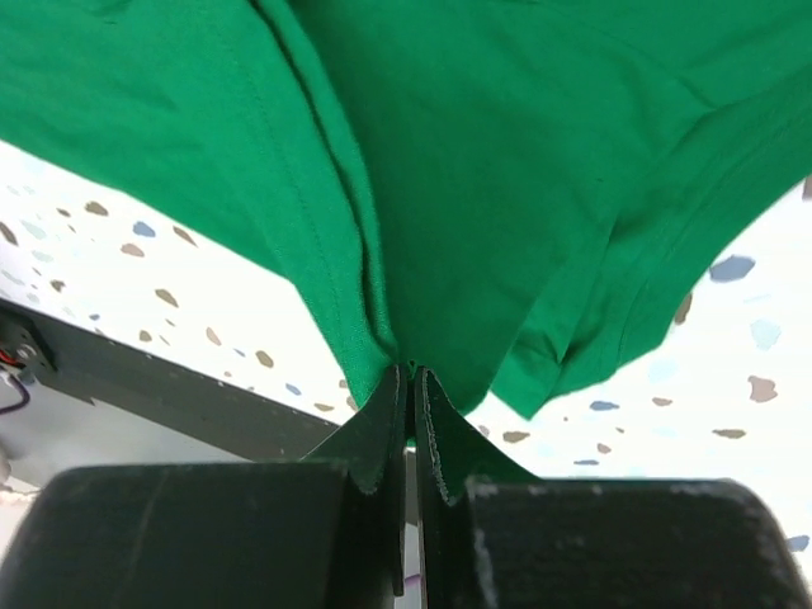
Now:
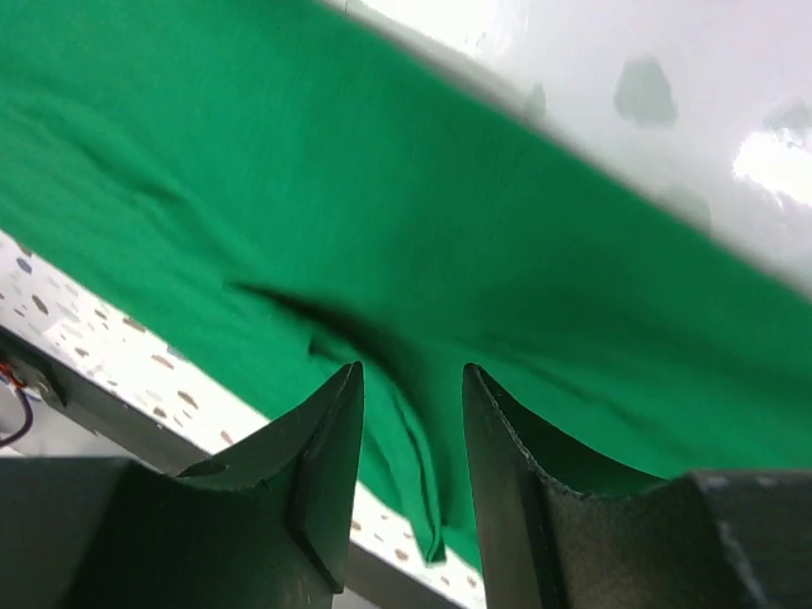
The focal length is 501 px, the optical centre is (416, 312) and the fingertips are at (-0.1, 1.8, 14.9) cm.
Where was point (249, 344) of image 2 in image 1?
[194, 152]
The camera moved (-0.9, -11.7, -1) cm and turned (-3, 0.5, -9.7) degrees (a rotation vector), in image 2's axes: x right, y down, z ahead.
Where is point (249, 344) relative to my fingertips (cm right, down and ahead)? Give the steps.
Same point in image 1: (194, 152)
Lens distortion: small
Without the rotation = (194, 152) rotated by (3, -0.5, 9.7) degrees = (217, 85)
Parallax in y = 85 − 344 = -259 px
Pixels from centre = 85 − 312 = -227 px
Depth = (focal length × move down − pixels from centre × move ahead) / parallax = (501 × (-11.7) − (-227) × (-1)) / (-259) = (-5861.7 − 227) / (-259) = -6088.7 / (-259) = 23.5 cm
Right of the camera = (x − centre x) × depth / focal length = (249 − 416) × 23.5 / 501 = -7.8 cm
Down from the camera = (y − centre y) × depth / focal length = (344 − 312) × 23.5 / 501 = 1.5 cm
From the fingertips = (right, down, depth) − fingertips = (-7.8, 1.5, 23.5) − (-0.1, 1.8, 14.9) = (-7.7, -0.3, 8.6) cm
Is that point where the fingertips would close? no
